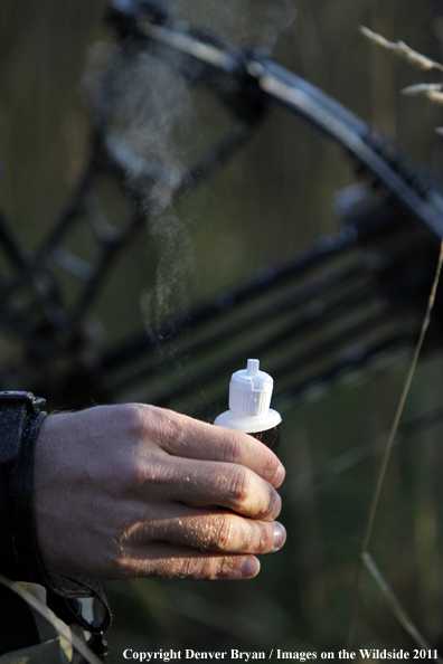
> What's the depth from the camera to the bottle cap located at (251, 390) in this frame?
346 mm
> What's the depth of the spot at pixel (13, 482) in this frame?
340 mm
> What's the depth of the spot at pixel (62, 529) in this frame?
342 mm
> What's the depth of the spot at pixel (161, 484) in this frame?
333 mm
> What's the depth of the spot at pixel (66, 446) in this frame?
348 mm
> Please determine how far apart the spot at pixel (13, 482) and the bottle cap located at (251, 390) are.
123 mm
